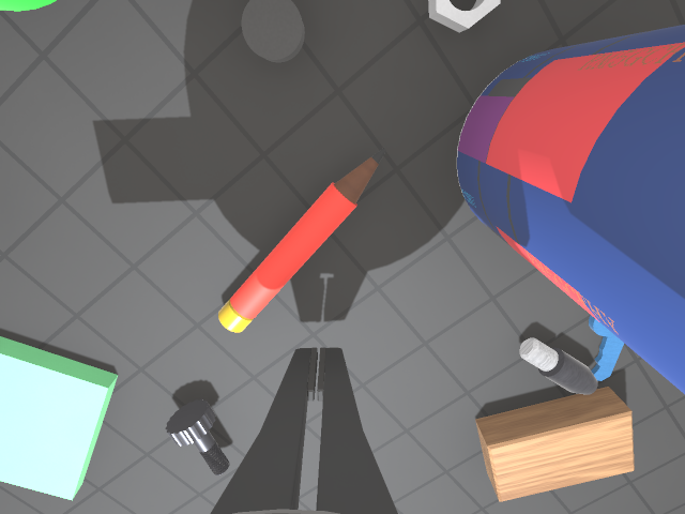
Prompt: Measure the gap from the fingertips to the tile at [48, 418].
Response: Around 12.0 cm to the tile at [48, 418].

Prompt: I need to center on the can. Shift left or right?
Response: I'm going with right.

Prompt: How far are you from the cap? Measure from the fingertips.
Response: The gap is 11.2 cm.

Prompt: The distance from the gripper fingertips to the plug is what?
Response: 9.9 cm, roughly.

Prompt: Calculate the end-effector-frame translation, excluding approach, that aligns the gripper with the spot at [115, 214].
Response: About 7.5 cm left and 5.2 cm up.

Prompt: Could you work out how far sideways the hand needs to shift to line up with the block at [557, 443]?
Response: I'd say 10.1 cm right.

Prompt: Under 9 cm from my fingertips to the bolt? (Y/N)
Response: Y

